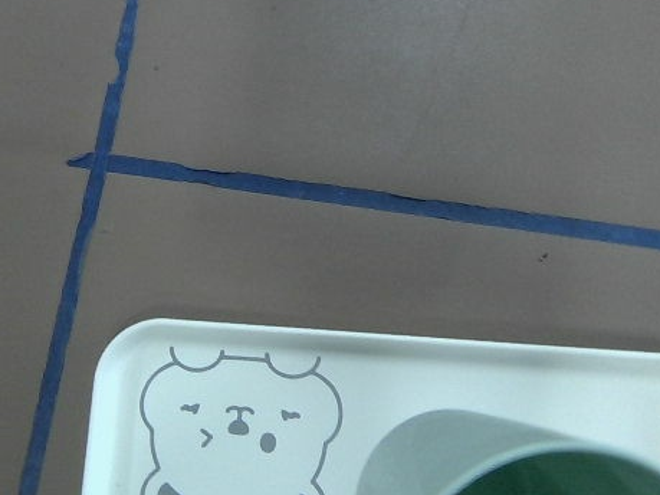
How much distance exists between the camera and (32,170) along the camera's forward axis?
14.05 inches

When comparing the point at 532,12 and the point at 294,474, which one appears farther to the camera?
the point at 532,12

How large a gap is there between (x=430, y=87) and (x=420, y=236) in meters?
0.081

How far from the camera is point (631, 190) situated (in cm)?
34.9

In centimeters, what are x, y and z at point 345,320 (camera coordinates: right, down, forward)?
(0.8, 3.7, 34.4)

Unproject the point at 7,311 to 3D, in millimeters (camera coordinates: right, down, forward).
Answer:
(-172, 34, 349)

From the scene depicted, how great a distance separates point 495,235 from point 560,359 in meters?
0.068

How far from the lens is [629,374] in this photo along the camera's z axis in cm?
33.6

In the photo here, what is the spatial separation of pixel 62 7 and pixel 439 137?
8.84 inches

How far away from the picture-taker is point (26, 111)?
0.361m

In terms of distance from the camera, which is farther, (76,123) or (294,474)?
(76,123)

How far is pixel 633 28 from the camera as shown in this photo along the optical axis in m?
0.358

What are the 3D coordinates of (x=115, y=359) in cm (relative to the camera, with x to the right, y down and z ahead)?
(-10.9, 5.7, 33.8)

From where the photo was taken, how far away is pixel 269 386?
1.117 feet

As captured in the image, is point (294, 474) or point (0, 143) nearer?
point (294, 474)

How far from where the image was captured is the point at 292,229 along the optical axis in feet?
1.149

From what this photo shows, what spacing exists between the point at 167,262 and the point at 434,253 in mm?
140

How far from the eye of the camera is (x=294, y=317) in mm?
345

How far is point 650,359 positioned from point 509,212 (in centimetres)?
9.7

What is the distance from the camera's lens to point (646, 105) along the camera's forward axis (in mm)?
353

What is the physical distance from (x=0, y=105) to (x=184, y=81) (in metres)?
0.105
